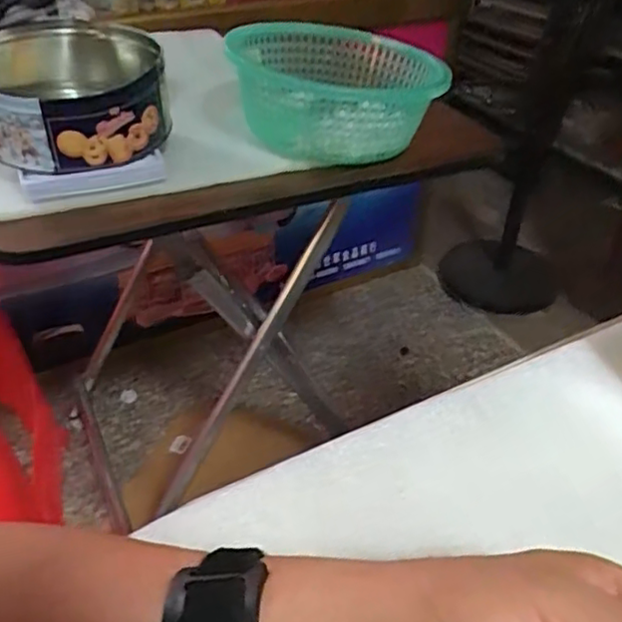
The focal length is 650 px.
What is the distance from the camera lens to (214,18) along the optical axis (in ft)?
4.113

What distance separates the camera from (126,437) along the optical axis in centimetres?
133.4

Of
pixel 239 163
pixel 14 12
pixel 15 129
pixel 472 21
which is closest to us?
pixel 15 129

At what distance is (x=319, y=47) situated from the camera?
0.809m

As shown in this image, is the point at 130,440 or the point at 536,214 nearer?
the point at 130,440

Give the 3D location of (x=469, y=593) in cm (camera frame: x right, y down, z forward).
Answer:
(5.3, 9.4, 21.8)

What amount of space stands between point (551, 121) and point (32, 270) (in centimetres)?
152.2

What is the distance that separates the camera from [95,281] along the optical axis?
4.450 ft

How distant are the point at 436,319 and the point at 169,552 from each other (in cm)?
145.0

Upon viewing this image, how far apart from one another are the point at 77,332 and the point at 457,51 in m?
1.551

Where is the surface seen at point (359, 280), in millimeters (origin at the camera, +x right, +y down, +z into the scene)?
(126, -79, 1709)

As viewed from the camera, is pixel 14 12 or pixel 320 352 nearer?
pixel 14 12

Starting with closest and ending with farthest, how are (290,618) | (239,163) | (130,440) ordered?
1. (290,618)
2. (239,163)
3. (130,440)

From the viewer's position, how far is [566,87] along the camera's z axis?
6.191 feet

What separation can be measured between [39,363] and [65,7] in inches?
27.65

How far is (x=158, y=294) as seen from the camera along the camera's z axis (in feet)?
4.800

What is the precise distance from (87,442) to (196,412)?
23.4 cm

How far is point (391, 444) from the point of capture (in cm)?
34.8

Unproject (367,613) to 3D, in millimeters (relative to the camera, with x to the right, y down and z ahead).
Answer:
(20, 106, 229)

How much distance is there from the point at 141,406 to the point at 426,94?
3.140 feet

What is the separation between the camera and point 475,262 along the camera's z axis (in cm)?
174.2

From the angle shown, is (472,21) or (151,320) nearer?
(151,320)

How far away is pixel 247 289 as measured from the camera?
1540 mm
